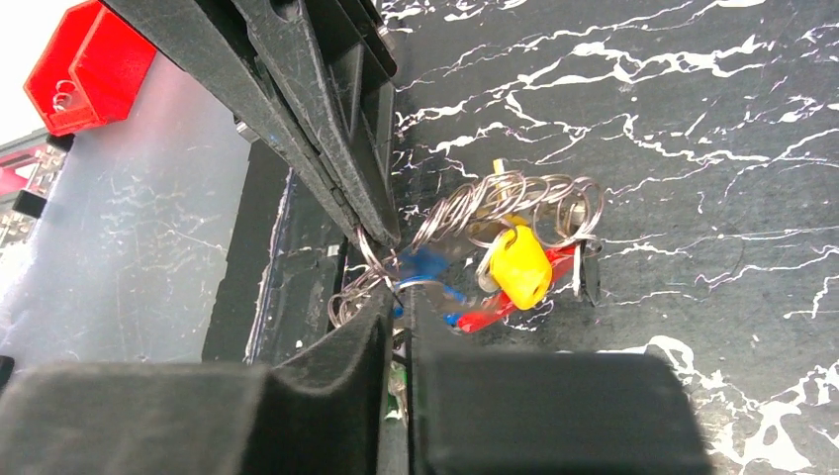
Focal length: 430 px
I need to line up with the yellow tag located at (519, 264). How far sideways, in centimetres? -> right 4.3
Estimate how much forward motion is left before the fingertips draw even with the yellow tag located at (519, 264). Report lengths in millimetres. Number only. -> 8
